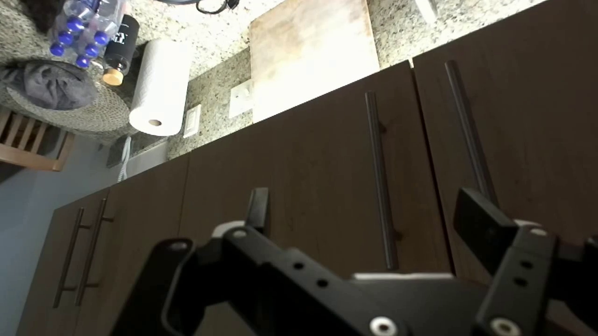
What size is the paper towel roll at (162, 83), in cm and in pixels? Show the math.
Physical size: about 32.6 cm
Edges: (152, 134), (172, 41)
Apparent size = sqrt((172 - 152)^2 + (134 - 41)^2) = 95 px
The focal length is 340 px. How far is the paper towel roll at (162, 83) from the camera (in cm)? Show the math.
Depth = focal length * physical size / apparent size = 340 * 32.6 / 95 = 116.7 cm
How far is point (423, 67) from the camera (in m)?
0.410
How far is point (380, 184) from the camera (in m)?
0.352
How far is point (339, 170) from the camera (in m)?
0.423
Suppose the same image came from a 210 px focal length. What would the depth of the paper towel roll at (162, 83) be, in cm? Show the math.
Depth = focal length * physical size / apparent size = 210 * 32.6 / 95 = 72.1 cm
